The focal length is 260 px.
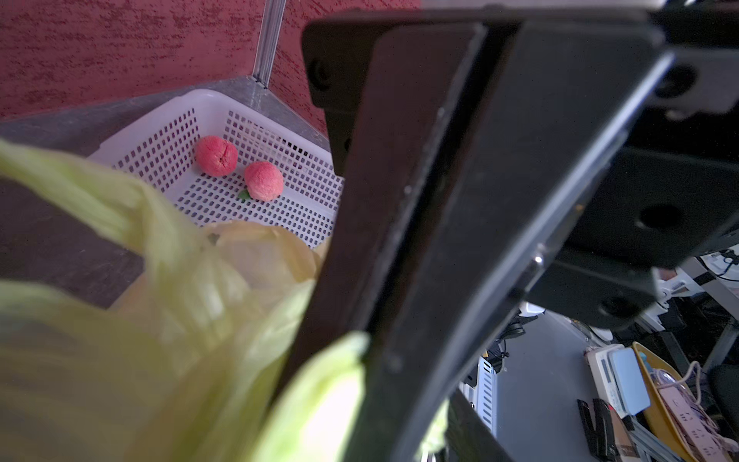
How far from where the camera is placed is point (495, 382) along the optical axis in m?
0.51

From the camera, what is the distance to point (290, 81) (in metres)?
0.75

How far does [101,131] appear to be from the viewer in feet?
1.34

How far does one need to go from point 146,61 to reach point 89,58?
0.279 ft

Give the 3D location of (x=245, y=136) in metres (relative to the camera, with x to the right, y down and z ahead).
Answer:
(-0.217, -0.154, 0.464)

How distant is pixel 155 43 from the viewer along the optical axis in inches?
18.51

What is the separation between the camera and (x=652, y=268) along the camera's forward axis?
6.5 centimetres

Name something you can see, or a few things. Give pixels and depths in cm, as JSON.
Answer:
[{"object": "white perforated basket", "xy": [160, 147], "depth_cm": 35.9}]

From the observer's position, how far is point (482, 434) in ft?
0.21

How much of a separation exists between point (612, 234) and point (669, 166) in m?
0.02

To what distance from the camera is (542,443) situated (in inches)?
18.82

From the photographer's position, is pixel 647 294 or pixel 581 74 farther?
pixel 647 294

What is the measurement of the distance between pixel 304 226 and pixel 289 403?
469 millimetres

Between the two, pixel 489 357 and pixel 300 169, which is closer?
pixel 300 169

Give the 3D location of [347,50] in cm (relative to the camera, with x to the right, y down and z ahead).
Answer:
(-0.5, -4.0, 6.2)

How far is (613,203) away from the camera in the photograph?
6.1cm

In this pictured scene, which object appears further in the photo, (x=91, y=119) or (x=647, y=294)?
(x=91, y=119)

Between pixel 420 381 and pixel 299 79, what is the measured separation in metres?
0.84
